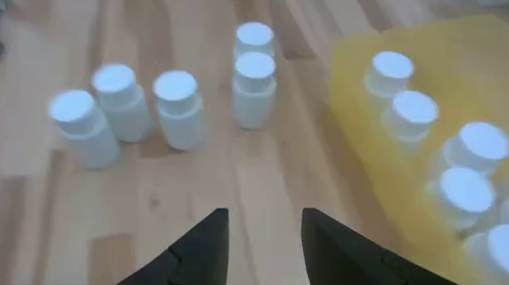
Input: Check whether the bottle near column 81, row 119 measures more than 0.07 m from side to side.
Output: no
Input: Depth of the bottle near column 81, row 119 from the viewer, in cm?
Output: 26.3 cm
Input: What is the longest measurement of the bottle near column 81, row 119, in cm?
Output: 7.5 cm
